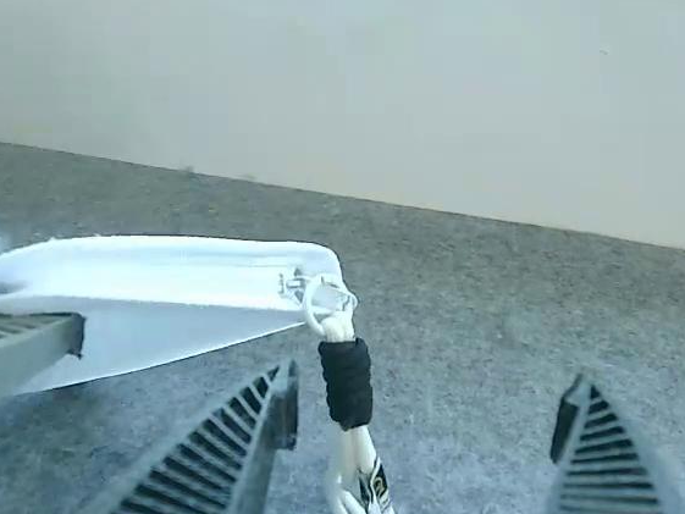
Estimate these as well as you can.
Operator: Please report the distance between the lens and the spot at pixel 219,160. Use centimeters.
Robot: 54.5
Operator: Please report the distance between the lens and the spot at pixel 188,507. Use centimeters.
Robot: 8.1
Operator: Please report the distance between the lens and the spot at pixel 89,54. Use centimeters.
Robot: 51.4
